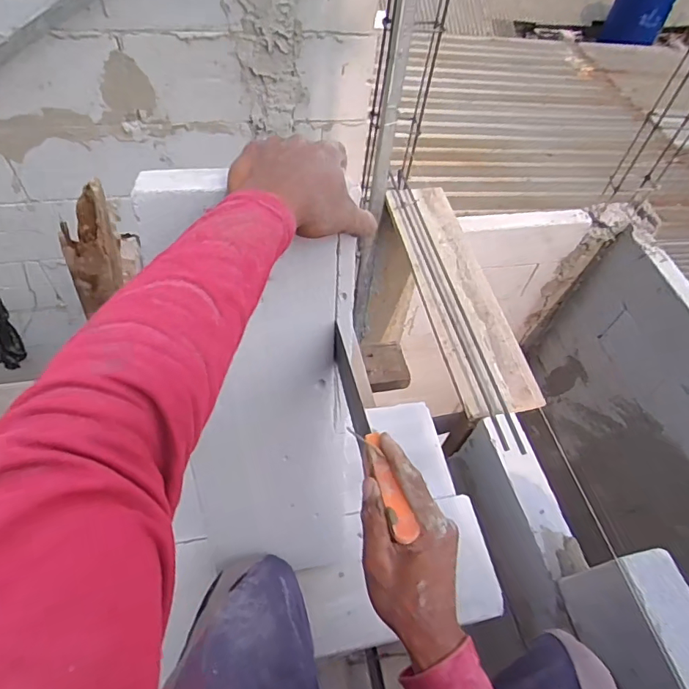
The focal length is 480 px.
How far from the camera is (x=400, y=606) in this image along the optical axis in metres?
0.364

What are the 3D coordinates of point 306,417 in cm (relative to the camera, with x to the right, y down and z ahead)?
(-4.6, 8.9, 58.2)

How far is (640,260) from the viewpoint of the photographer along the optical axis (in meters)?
1.745

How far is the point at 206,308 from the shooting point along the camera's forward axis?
0.904 ft

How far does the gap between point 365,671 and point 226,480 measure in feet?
1.364

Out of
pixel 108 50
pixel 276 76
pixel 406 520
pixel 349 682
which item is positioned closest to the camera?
pixel 406 520

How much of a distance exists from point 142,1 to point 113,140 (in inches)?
12.86

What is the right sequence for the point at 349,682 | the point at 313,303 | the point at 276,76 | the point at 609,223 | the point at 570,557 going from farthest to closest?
1. the point at 609,223
2. the point at 276,76
3. the point at 570,557
4. the point at 349,682
5. the point at 313,303

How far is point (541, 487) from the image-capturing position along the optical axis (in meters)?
0.914

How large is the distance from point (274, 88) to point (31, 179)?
668 mm

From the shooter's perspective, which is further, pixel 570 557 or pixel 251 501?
pixel 570 557

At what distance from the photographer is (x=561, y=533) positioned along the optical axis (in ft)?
2.841

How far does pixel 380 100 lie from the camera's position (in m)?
1.236

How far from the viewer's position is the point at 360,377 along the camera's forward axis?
3.631ft

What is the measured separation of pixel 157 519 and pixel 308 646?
0.497 meters

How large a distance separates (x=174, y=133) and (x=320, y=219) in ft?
3.179

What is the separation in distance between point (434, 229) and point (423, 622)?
1.124 metres

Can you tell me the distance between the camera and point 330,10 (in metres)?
1.034

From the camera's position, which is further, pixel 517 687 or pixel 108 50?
pixel 108 50

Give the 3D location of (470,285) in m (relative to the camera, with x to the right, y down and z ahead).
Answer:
(0.326, -0.152, 1.229)

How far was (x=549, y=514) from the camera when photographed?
887mm

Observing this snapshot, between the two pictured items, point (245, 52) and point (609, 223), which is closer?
point (245, 52)

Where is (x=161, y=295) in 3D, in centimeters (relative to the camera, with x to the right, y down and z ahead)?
(-10.1, -2.7, 26.2)
